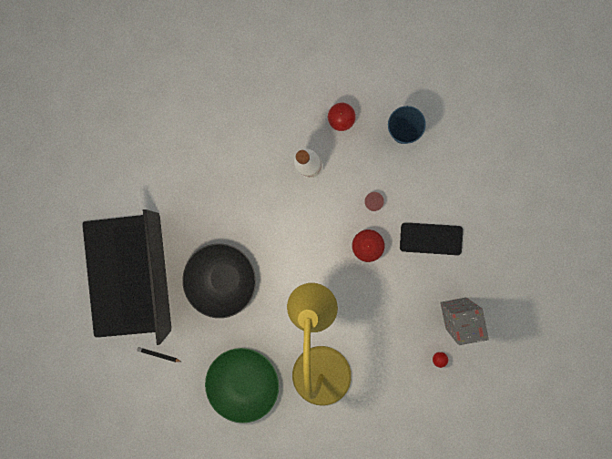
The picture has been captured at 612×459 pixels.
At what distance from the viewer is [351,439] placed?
56.62 inches

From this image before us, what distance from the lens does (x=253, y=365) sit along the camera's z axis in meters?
1.46

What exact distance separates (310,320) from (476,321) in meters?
0.40

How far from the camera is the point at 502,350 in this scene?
139.6cm

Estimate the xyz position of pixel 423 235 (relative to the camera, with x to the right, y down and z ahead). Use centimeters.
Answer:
(30.4, 1.5, 140.7)

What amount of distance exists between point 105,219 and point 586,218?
126.1 cm

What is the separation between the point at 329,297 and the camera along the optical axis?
3.748ft

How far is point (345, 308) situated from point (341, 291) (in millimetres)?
44

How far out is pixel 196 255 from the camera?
142.3 centimetres

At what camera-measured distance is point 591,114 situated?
136.9 cm

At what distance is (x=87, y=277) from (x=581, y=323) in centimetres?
129.9

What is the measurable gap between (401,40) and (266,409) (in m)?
1.02

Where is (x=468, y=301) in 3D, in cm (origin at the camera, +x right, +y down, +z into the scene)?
(39.6, 17.6, 132.9)

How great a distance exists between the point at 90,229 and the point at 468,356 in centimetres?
105.8

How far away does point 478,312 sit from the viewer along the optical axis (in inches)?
47.71

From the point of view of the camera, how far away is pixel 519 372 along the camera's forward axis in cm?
139.2

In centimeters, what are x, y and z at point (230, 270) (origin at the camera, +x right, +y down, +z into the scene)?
(-20.0, 11.0, 146.5)

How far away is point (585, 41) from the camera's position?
1369 millimetres
